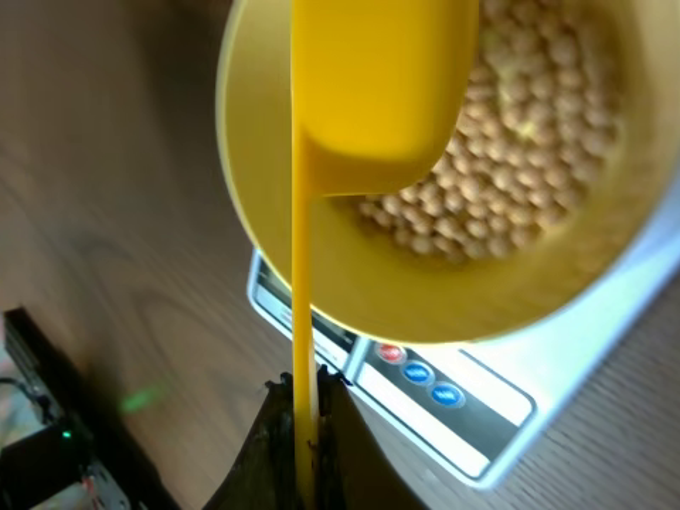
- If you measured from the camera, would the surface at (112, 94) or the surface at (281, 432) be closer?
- the surface at (281, 432)
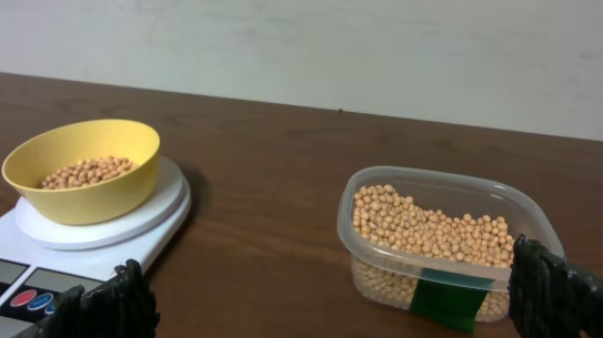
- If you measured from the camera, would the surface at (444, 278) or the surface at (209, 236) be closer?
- the surface at (444, 278)
